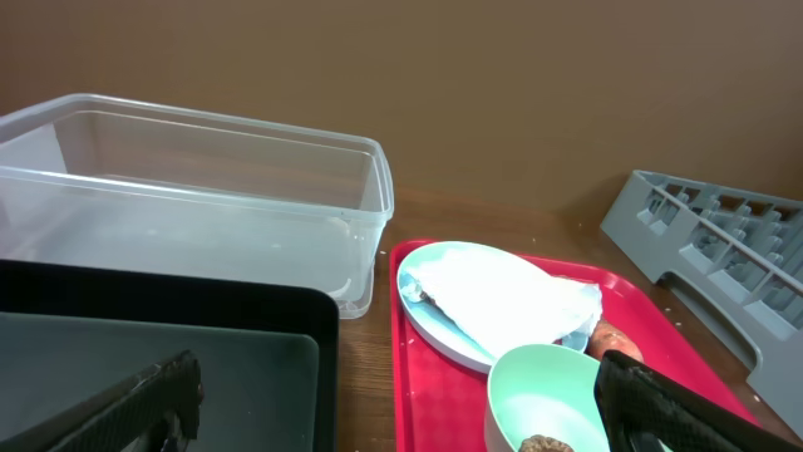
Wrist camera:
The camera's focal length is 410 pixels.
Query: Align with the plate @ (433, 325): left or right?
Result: I'd say right.
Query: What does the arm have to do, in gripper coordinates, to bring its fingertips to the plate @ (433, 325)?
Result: You'd move 27 millimetres right, 158 millimetres down and 207 millimetres forward.
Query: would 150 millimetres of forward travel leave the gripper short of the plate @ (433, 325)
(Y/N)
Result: Y
